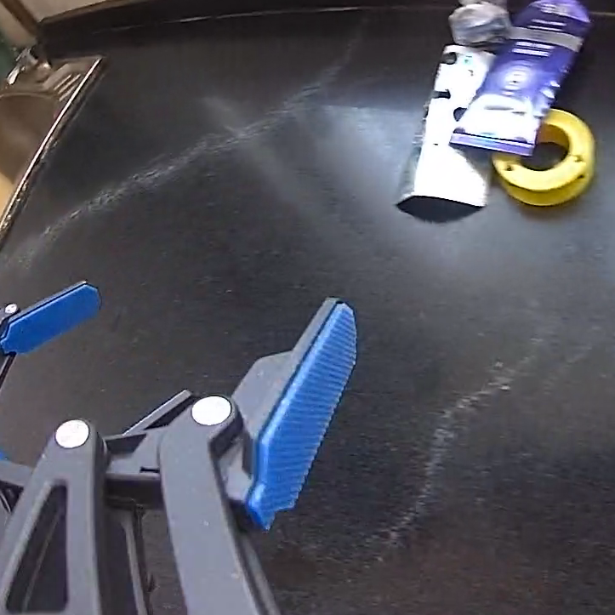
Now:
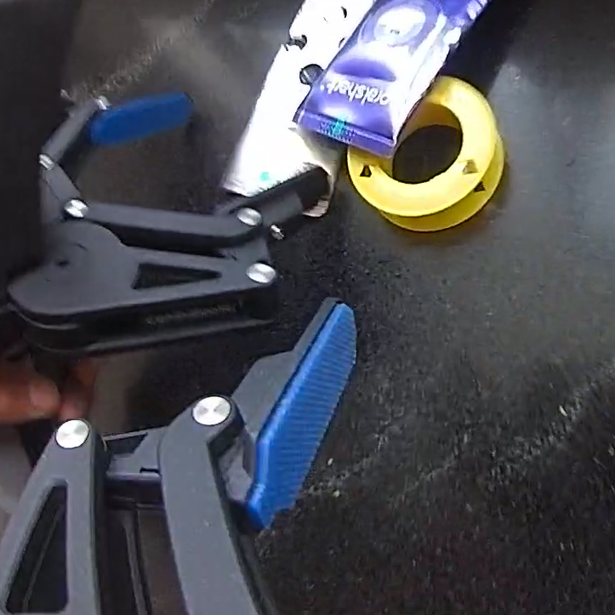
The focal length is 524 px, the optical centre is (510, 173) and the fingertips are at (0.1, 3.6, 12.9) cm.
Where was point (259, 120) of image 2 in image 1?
[426, 142]
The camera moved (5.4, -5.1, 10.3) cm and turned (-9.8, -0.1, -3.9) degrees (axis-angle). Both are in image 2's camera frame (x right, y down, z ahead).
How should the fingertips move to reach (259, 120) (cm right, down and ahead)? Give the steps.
Same point in image 1: (426, 142)
Lens distortion: too large to triangulate
Estimated depth ≈ 20.0 cm
Right of the camera ≈ -10.5 cm
Down from the camera ≈ -2.2 cm
Offset = (right, down, depth) - fingertips = (-10.5, -2.2, 20.0) - (0.1, 3.6, 12.9) = (-10.6, -5.8, 7.1) cm
Between the fingers? no
